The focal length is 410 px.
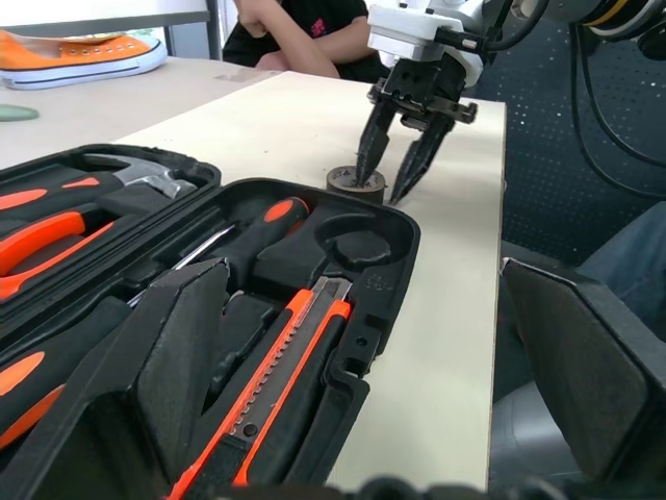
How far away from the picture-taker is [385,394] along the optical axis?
17.6 centimetres

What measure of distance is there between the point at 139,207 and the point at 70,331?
106 millimetres

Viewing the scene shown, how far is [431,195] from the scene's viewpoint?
13.61 inches

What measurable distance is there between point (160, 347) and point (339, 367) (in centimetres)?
10.6

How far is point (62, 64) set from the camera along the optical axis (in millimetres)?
567

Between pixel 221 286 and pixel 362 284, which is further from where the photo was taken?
pixel 362 284

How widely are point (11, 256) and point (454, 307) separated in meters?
0.238

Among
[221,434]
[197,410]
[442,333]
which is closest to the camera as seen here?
[197,410]

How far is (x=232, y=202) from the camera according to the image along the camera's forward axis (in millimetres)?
283

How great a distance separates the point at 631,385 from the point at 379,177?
28.8cm

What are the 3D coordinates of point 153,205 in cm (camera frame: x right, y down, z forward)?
(-11.5, -3.0, 25.8)

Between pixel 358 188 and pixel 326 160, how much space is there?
3.23 inches

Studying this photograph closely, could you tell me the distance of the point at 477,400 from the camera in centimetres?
17.8

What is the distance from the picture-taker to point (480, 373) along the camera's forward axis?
7.53 inches

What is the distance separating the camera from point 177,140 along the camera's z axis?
1.346 ft

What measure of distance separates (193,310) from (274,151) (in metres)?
0.343

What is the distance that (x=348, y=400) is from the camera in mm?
155

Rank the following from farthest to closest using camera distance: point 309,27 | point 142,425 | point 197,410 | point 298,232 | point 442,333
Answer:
1. point 309,27
2. point 298,232
3. point 442,333
4. point 197,410
5. point 142,425

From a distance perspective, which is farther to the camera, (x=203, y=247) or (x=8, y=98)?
(x=8, y=98)

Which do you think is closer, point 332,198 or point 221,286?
point 221,286

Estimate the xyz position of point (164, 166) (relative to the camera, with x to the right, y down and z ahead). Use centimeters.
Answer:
(-13.1, -6.7, 31.4)

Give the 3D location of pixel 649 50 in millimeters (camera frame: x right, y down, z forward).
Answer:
(250, -161, 322)

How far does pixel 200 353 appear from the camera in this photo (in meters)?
0.082
